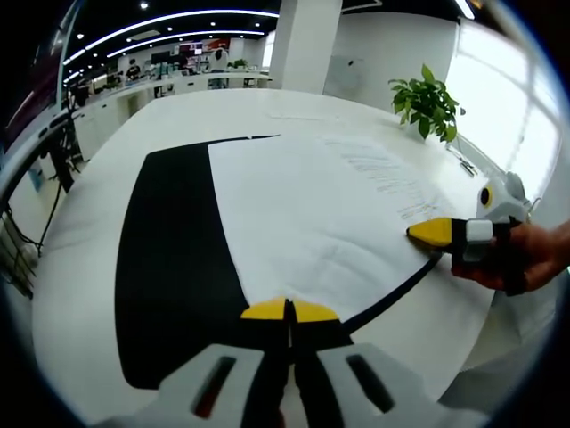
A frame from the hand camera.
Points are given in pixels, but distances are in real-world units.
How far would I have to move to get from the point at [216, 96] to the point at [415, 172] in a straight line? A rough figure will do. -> Around 0.73 m.
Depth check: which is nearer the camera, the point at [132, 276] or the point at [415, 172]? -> The point at [132, 276].
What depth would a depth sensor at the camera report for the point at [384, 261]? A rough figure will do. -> Around 0.15 m.
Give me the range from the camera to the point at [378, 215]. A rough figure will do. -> Around 0.20 m.
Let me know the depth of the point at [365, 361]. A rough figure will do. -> Around 0.05 m.
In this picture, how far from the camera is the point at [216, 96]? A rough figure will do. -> Around 0.61 m.
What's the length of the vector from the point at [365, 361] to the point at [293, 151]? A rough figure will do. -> Around 0.28 m.
